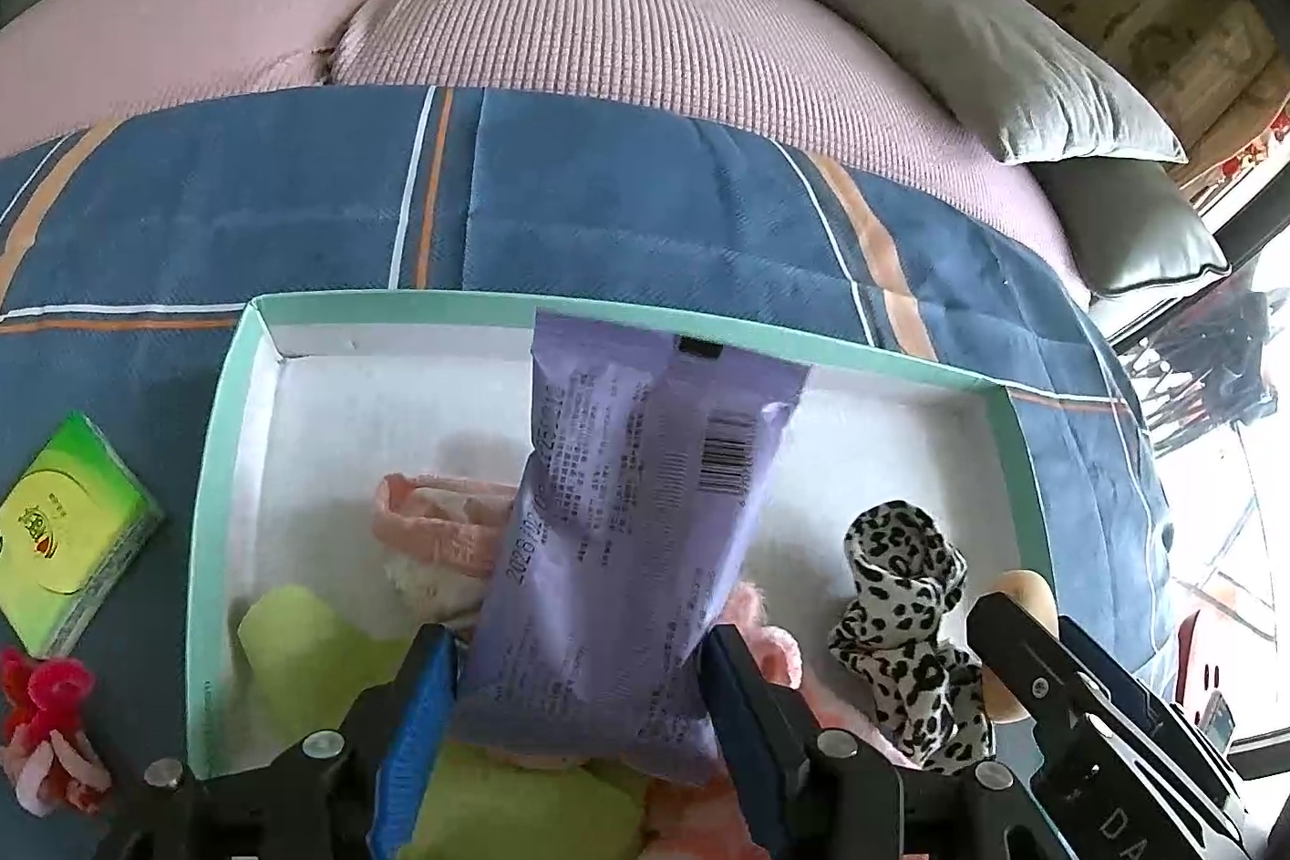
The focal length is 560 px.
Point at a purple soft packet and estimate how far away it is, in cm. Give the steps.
Pixel: (633, 525)
Edges: (506, 525), (737, 575)
Size in pixels = √((737 − 506)² + (575 − 525)²) = 236 px
Real size ≈ 4.9 cm
Depth = focal length × real size ÷ size in pixels = 560 × 4.9 ÷ 236 = 11.6 cm
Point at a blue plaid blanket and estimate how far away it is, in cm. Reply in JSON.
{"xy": [578, 188], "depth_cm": 20.7}
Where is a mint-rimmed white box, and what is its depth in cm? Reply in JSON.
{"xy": [213, 452], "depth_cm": 11.8}
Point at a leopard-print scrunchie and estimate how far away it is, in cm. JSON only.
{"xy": [906, 598], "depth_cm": 13.6}
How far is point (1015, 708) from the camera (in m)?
0.119
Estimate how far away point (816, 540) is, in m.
0.176
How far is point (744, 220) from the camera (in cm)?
22.5
